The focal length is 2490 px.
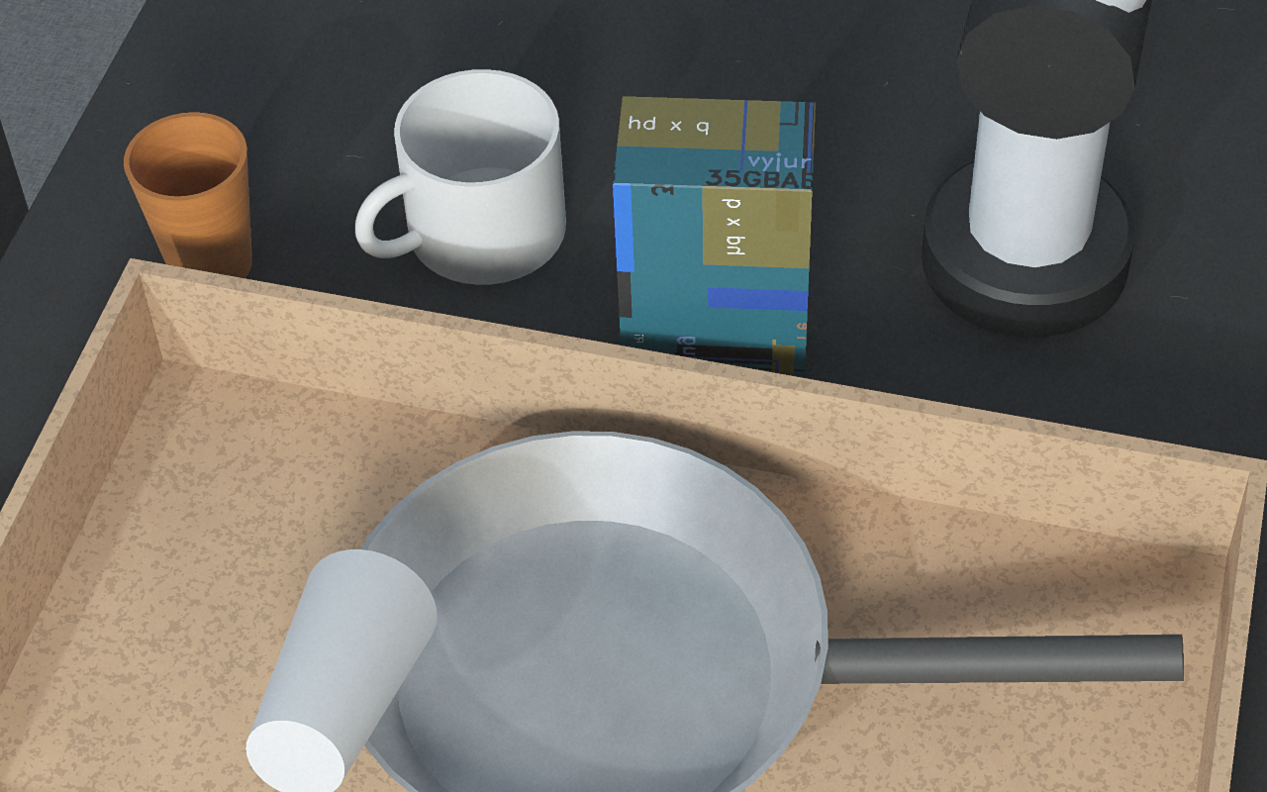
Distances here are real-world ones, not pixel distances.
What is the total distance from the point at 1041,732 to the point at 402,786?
31.2 centimetres

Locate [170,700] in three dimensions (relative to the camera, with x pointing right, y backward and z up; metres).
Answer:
(-0.230, -1.240, -0.151)

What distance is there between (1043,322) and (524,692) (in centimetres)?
35.9

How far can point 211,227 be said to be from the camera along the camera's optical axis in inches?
53.67

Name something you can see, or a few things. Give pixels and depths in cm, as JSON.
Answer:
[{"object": "pan", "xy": [643, 627], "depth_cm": 125.5}, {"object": "cup", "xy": [191, 169], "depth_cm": 140.4}]

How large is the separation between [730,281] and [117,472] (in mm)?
346

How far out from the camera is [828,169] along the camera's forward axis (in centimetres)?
146.2

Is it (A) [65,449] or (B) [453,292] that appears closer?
(A) [65,449]

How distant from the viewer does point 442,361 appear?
1317mm

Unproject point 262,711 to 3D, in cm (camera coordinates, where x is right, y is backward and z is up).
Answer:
(-16.4, -110.1, -13.9)

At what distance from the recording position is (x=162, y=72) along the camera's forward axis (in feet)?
5.018

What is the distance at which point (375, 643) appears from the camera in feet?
3.713

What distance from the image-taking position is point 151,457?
4.386 feet

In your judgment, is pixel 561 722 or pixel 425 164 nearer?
pixel 561 722

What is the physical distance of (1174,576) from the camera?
4.166 ft

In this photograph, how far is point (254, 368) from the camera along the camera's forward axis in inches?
53.73

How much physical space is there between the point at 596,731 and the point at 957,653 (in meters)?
0.181
